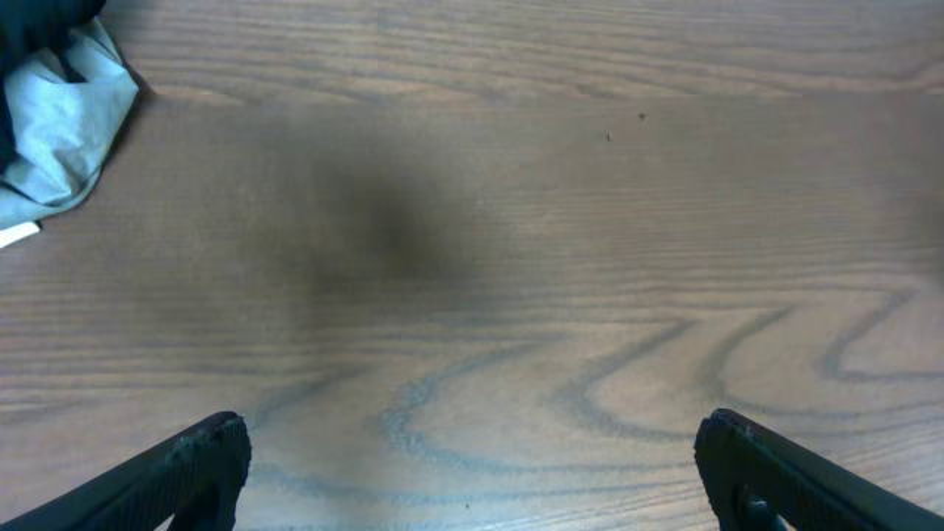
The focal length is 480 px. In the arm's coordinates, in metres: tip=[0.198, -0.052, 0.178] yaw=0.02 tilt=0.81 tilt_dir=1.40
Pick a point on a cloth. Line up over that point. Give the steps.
Cloth: pixel (70, 95)
Where the gripper would land: (410, 433)
Error right in the image ≈ -0.187 m
Error up in the image ≈ 0.163 m
Image right, in the arm's axes = (cos(yaw), sin(yaw)) = (cos(0.02), sin(0.02)) = (1.000, 0.020)
Image up, in the arm's axes = (-sin(yaw), cos(yaw)) = (-0.020, 1.000)
Move = error right × image right + error up × image up = -0.187 × (1.000, 0.020) + 0.163 × (-0.020, 1.000) = (-0.190, 0.159) m
Target = tip + move = (0.198, -0.052) + (-0.190, 0.159) = (0.008, 0.107) m
Length of the move = √((-0.190)² + 0.159²) = 0.248 m
Already lined up (within 0.02 m)? 0.248 ≥ 0.02, so no
